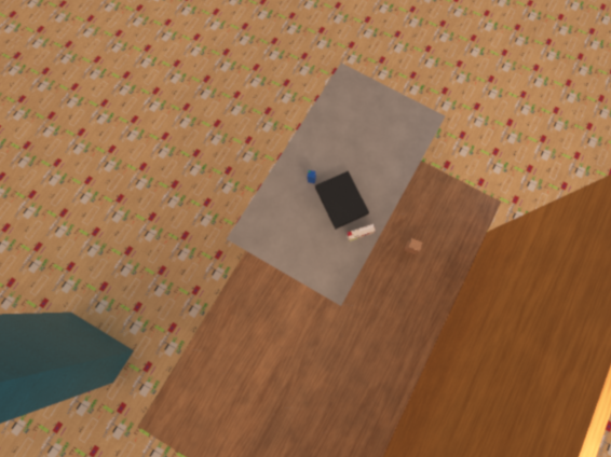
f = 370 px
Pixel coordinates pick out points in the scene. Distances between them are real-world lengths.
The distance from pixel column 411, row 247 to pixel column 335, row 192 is 27.1 centimeters.
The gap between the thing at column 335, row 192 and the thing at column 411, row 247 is 13.9 centimeters.
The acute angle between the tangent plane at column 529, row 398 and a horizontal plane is 90°.
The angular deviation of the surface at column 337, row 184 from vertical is 90°.
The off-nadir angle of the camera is 12°.
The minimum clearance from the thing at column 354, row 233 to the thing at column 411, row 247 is 10.0 centimeters.
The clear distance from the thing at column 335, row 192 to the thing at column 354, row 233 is 2.9 centimeters.
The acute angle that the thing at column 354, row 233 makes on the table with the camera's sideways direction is 18°.
